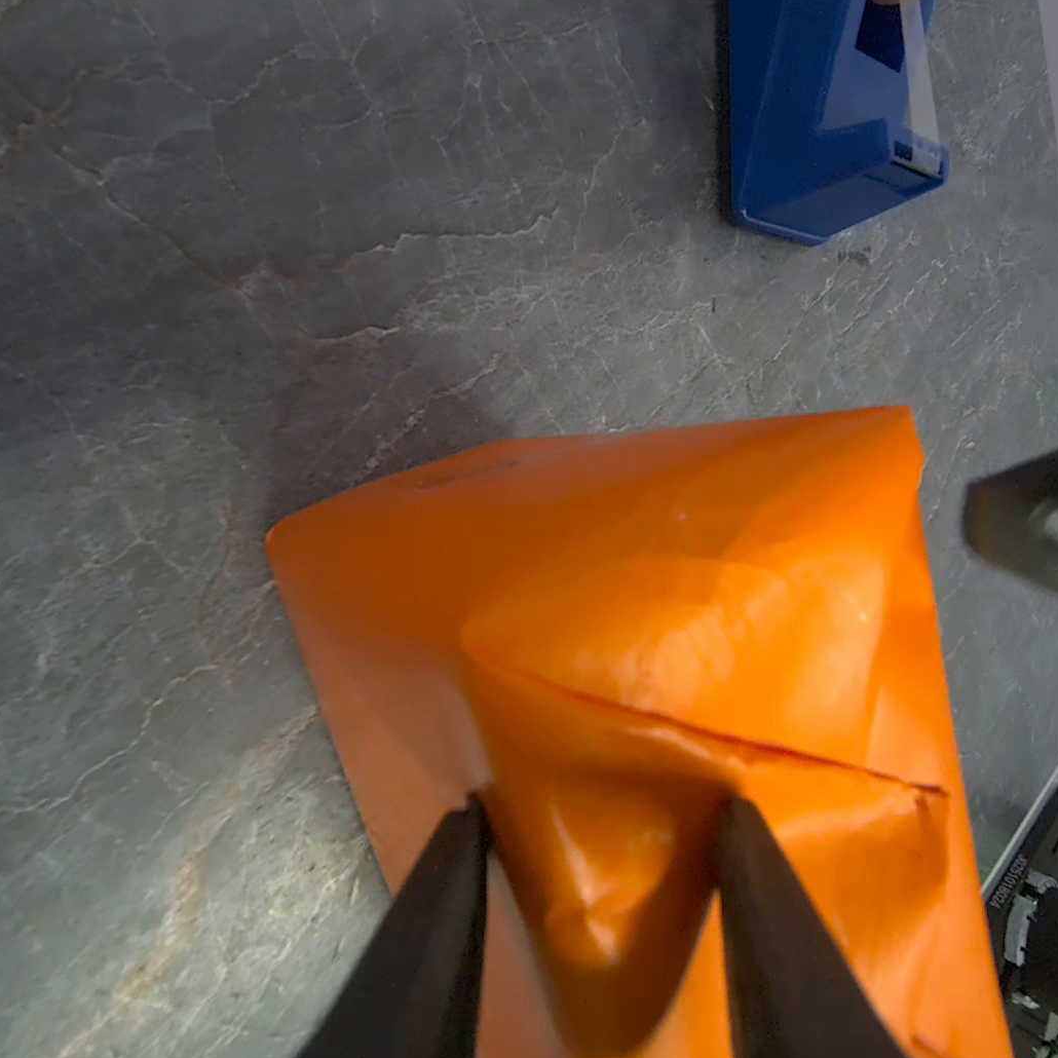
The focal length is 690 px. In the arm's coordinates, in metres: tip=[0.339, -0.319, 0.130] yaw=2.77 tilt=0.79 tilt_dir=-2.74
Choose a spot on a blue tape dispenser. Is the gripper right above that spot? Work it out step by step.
Blue tape dispenser: at (824, 60)
Going straight down, the gripper lands at: (576, 855)
Offset right in the picture ≈ 0.154 m
Offset up in the picture ≈ 0.187 m
Picture right, in the arm's axes = (cos(yaw), sin(yaw)) = (cos(2.77), sin(2.77)) = (-0.932, 0.363)
Picture up, in the arm's axes = (-sin(yaw), cos(yaw)) = (-0.363, -0.932)
Move = offset right × picture right + offset up × picture up = 0.154 × (-0.932, 0.363) + 0.187 × (-0.363, -0.932) = (-0.211, -0.118) m
New position = tip + move = (0.339, -0.319) + (-0.211, -0.118) = (0.128, -0.437) m
Distance to move = √((-0.211)² + (-0.118)²) = 0.242 m
Lined up (within 0.02 m)? 0.242 ≥ 0.02, so no
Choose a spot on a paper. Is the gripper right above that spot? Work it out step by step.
Paper: at (649, 645)
Going straight down, the gripper lands at: (576, 855)
Offset right in the picture ≈ 0.001 m
Offset up in the picture ≈ 0.028 m
Picture right, in the arm's axes = (cos(yaw), sin(yaw)) = (cos(2.77), sin(2.77)) = (-0.932, 0.363)
Picture up, in the arm's axes = (-sin(yaw), cos(yaw)) = (-0.363, -0.932)
Move = offset right × picture right + offset up × picture up = 0.001 × (-0.932, 0.363) + 0.028 × (-0.363, -0.932) = (-0.011, -0.026) m
New position = tip + move = (0.339, -0.319) + (-0.011, -0.026) = (0.328, -0.345) m
Distance to move = √((-0.011)² + (-0.026)²) = 0.028 m
Lined up (within 0.02 m)? 0.028 ≥ 0.02, so no
